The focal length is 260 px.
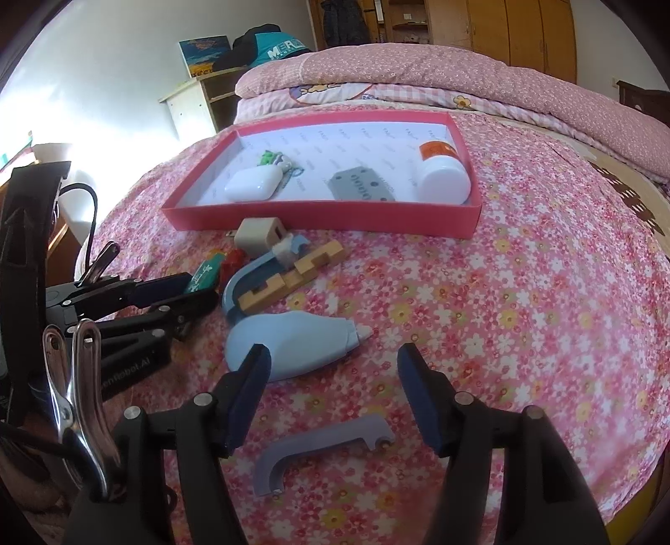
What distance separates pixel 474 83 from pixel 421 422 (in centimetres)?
77.7

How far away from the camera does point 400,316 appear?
146mm

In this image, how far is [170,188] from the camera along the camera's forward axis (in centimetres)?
30.4

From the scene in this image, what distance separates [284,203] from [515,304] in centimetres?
16.7

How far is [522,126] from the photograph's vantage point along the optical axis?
0.379 metres

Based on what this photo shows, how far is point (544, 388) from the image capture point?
102mm

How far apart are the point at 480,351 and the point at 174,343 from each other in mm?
202

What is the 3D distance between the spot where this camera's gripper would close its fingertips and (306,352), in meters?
0.016

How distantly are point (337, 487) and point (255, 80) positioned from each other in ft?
3.339

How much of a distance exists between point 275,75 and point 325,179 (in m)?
0.728

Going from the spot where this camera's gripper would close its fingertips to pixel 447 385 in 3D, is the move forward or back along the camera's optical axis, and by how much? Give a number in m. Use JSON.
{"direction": "back", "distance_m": 0.048}

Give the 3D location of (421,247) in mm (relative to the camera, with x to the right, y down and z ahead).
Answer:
(60, -23, 170)

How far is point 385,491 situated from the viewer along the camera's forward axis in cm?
9.4

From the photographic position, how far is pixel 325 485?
0.101 metres

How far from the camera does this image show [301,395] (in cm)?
13.1

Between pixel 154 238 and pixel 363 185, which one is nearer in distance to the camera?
pixel 363 185

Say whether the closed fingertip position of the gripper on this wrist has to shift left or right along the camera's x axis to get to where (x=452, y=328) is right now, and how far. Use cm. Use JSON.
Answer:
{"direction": "right", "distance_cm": 6.7}

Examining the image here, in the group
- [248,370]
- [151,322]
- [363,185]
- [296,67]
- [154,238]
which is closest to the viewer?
[248,370]

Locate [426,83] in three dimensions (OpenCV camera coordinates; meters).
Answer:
(0.250, -0.545, 0.523)

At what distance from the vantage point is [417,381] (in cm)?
8.8

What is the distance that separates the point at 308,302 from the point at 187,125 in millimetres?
1623

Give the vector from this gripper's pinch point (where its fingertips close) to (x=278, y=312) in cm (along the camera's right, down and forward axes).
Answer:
(-3.7, -1.7, 3.2)

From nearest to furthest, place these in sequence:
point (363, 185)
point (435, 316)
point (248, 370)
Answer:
1. point (248, 370)
2. point (435, 316)
3. point (363, 185)

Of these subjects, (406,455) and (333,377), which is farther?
(333,377)

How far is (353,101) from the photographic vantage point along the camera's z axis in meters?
0.472

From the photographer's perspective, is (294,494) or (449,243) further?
(449,243)

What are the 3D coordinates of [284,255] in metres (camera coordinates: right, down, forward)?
(-0.033, -0.017, 0.165)
